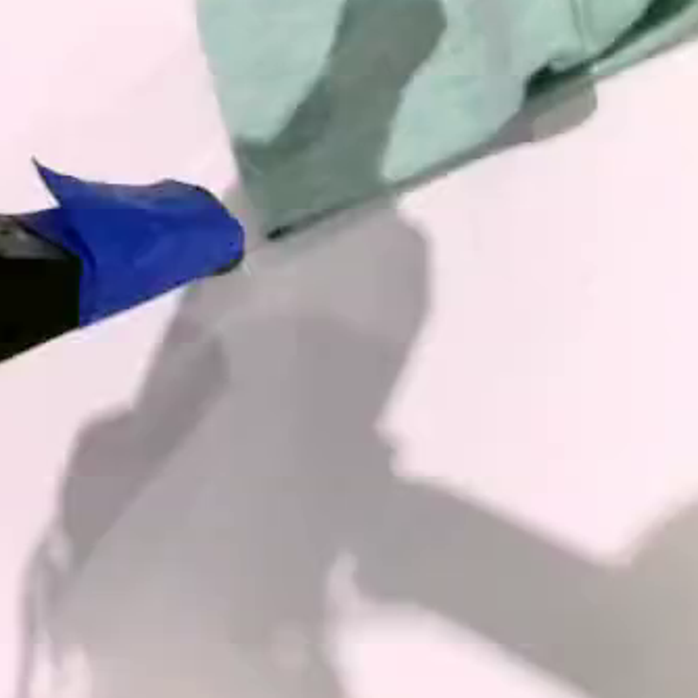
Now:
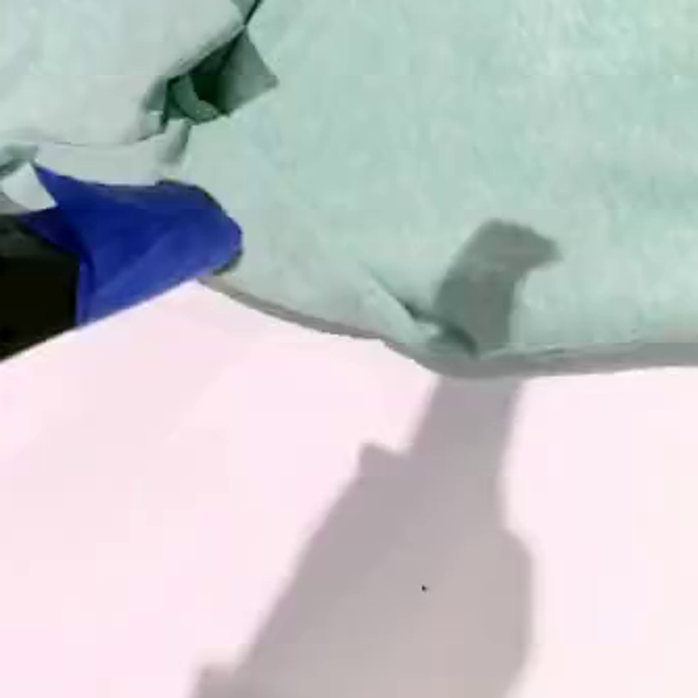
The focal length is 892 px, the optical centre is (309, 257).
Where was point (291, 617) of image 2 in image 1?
out of view
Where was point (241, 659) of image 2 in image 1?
out of view
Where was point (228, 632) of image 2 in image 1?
out of view
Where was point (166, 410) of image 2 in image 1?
out of view
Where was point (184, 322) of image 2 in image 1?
out of view
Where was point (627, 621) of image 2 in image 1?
out of view
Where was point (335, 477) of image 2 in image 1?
out of view
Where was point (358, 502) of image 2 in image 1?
out of view
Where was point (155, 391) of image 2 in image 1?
out of view
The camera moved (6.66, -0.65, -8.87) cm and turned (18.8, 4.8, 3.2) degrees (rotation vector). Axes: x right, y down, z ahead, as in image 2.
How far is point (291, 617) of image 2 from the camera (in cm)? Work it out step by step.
Match in image 1: out of view, so can't triangulate
Depth by eye ≈ 14.7 cm
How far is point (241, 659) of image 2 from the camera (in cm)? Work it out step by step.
Match in image 1: out of view, so can't triangulate
Depth by eye ≈ 15.0 cm
